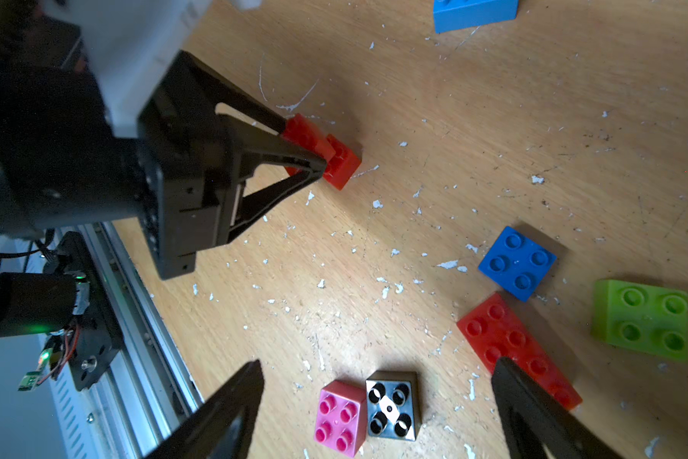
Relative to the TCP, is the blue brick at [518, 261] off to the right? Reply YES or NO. YES
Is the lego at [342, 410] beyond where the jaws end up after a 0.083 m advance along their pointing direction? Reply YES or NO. NO
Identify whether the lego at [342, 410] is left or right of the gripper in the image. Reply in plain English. The side of the gripper that the lego at [342, 410] is on is the left.
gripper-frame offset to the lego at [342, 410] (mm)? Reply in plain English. The fingertips will meet the lego at [342, 410] after a gripper-frame move of 19 mm left, 89 mm down and 39 mm forward.
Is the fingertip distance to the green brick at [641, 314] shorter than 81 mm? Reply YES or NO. NO
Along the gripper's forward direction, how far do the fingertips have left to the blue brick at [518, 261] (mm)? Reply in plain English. The blue brick at [518, 261] lies ahead of the gripper tips, along the gripper axis, by 67 mm.
